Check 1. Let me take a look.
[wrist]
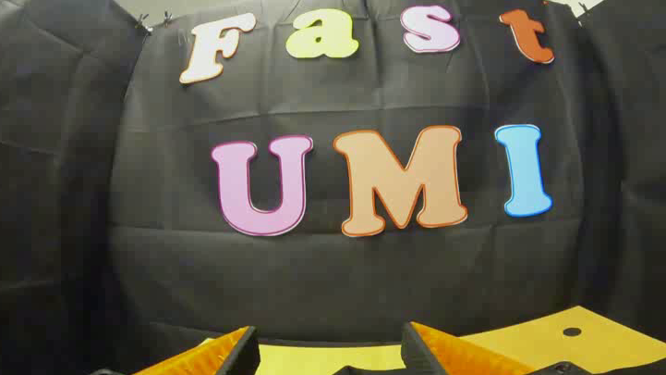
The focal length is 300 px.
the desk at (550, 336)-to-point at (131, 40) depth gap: 359mm
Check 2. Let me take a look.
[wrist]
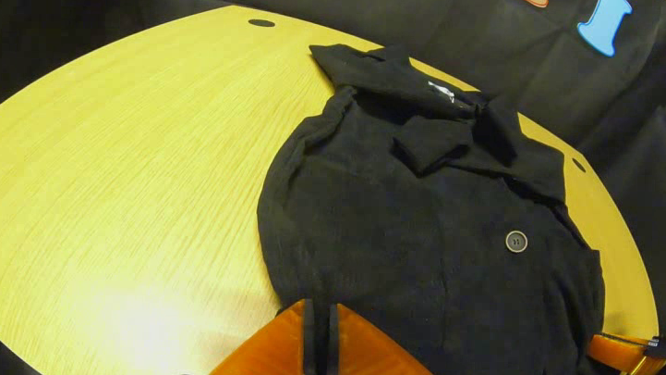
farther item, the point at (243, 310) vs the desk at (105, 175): the desk at (105, 175)
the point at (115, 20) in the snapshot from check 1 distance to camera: 691mm
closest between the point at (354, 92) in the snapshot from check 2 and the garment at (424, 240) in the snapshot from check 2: the garment at (424, 240) in the snapshot from check 2
